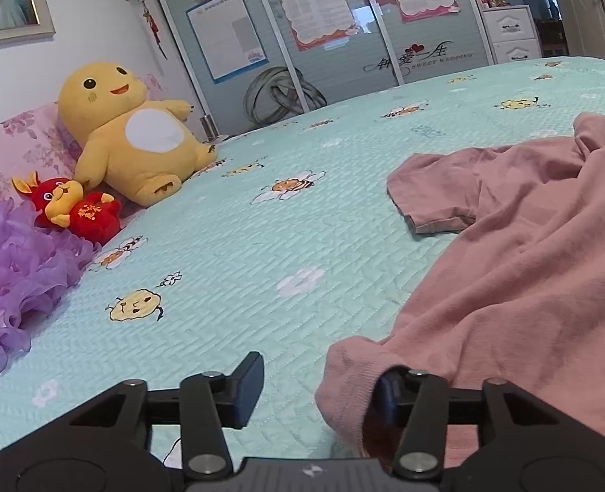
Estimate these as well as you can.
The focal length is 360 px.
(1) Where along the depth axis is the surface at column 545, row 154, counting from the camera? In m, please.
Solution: 0.344 metres.
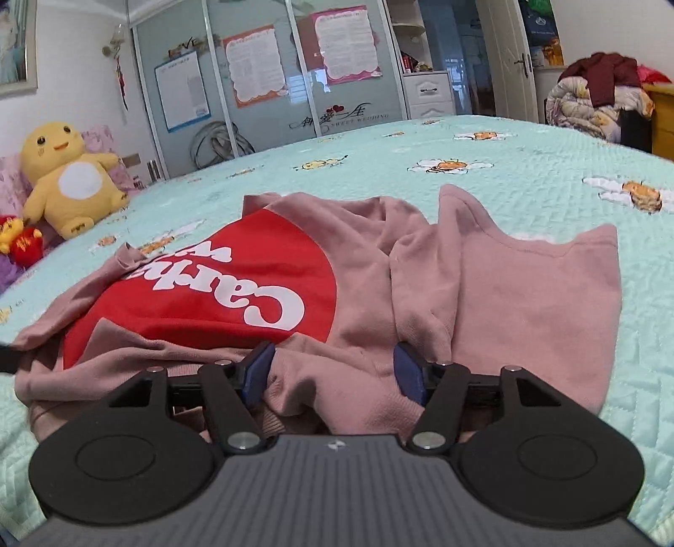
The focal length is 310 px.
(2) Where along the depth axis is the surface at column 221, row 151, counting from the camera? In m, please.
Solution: 2.282 metres.
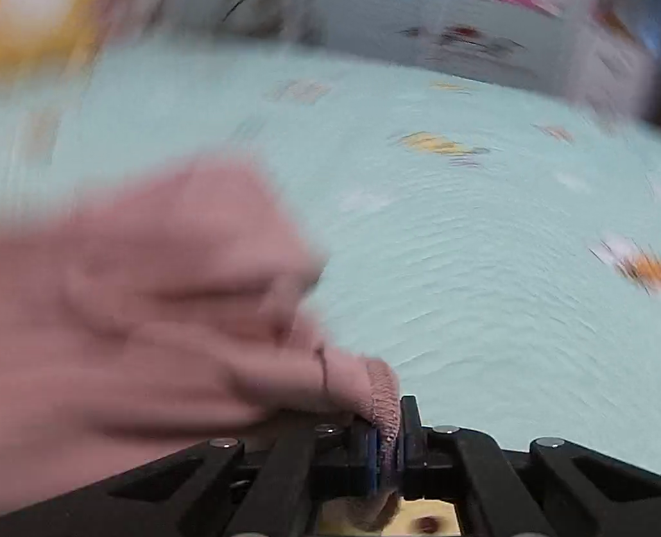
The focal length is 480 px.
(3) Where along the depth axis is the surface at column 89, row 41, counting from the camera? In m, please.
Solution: 1.112 metres.
